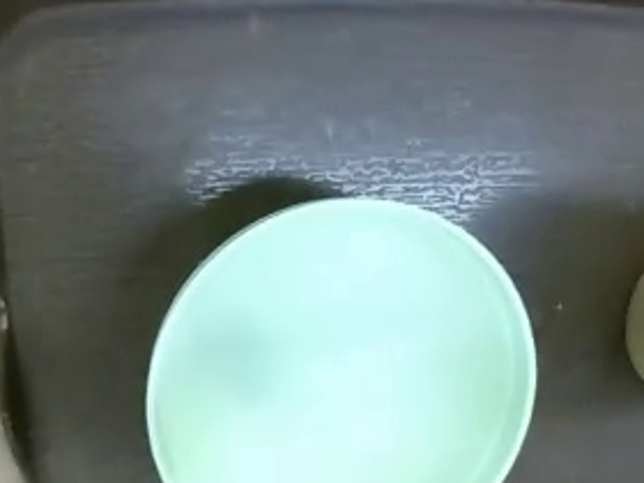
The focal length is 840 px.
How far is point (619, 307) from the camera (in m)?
0.317
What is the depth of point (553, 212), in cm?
29.8
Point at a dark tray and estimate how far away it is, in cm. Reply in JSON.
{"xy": [136, 90], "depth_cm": 24.8}
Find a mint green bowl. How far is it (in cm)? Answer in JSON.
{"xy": [341, 382], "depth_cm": 26.7}
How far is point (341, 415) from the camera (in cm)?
26.8
